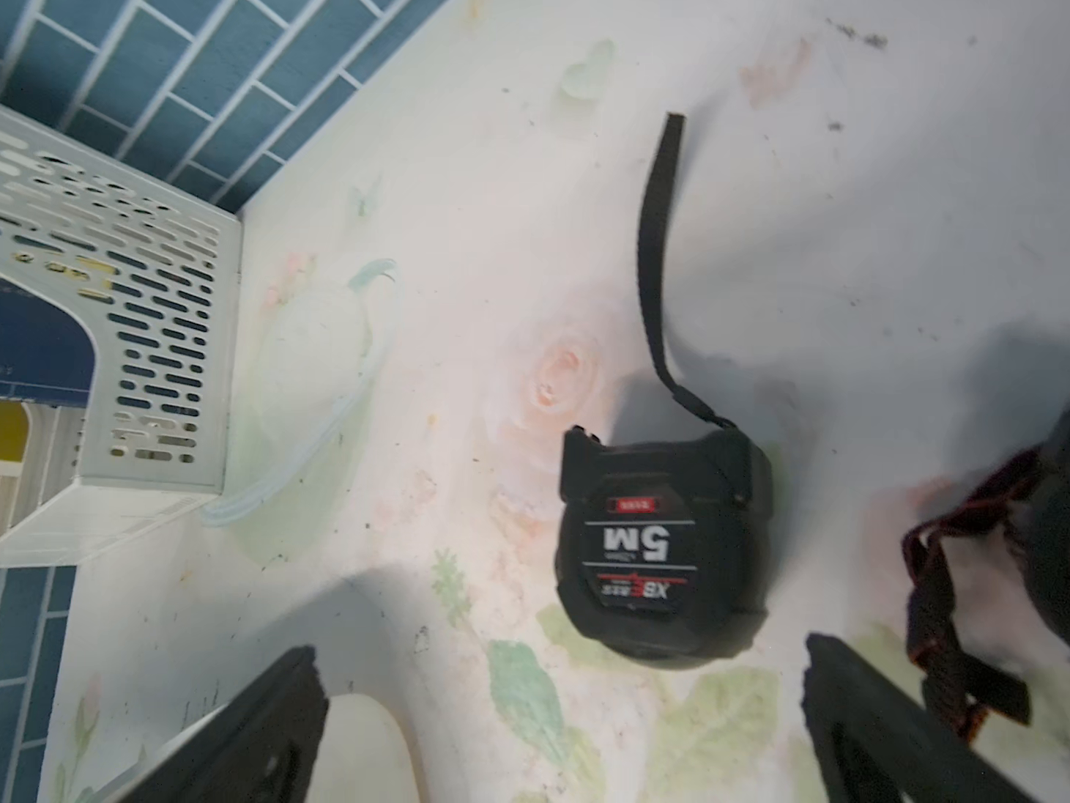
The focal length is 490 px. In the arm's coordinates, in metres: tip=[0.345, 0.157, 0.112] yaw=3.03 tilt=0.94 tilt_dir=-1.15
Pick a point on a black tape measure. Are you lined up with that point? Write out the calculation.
Black tape measure: pixel (662, 548)
Going straight down, the gripper lands at: (669, 626)
Gap right in the image ≈ -0.001 m
Gap up in the image ≈ 0.020 m
Image right, in the arm's axes = (cos(yaw), sin(yaw)) = (cos(3.03), sin(3.03)) = (-0.994, 0.111)
Image up, in the arm's axes = (-sin(yaw), cos(yaw)) = (-0.111, -0.994)
Move = gap right × image right + gap up × image up = -0.001 × (-0.994, 0.111) + 0.020 × (-0.111, -0.994) = (-0.001, -0.020) m
Target = tip + move = (0.345, 0.157) + (-0.001, -0.020) = (0.344, 0.137) m
Distance to move = √((-0.001)² + (-0.020)²) = 0.02002 m
Lined up (within 0.02 m)? 0.02002 ≥ 0.02, so no
